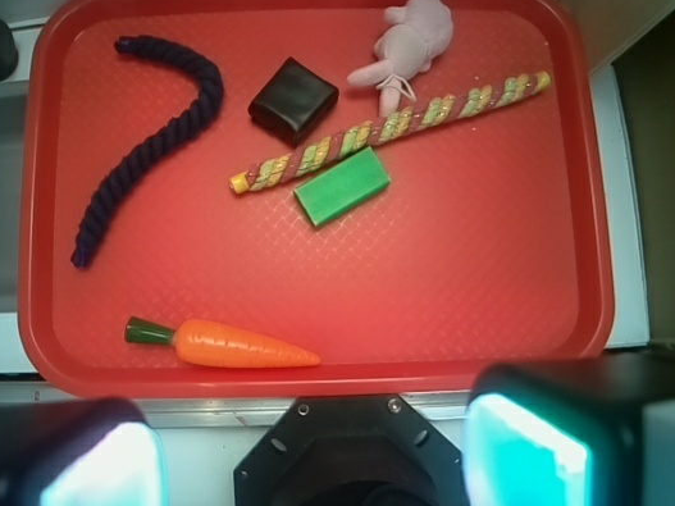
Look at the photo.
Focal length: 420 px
Question: How far does pixel column 452, row 110 lie from the point of view of this shot, in centimeters? Answer in a sentence.
Answer: The camera is 30.2 centimeters from pixel column 452, row 110.

Question: How far from the camera would you say pixel column 118, row 183 is, in centimeters? Tell me briefly.
Answer: About 28.2 centimeters from the camera.

Question: Find the distance between pixel column 118, row 183 and pixel column 452, row 110. (in centimeters) Answer in a sentence.
Answer: It comes to 23.7 centimeters.

Question: Camera-to-pixel column 232, row 224 range, in centimeters? Answer in a sentence.
Answer: It's roughly 29.3 centimeters from the lens.

Question: What is the depth value of pixel column 173, row 178, in centimeters? Answer in a sentence.
Answer: It's about 29.4 centimeters away.

Question: Camera-to-pixel column 544, row 48 range, in centimeters? Tell me briefly.
Answer: Roughly 32.9 centimeters.

Question: Length of the straight line joining pixel column 208, row 110 and pixel column 173, row 178, in centimeters? Tell me briefly.
Answer: ~5.3 centimeters

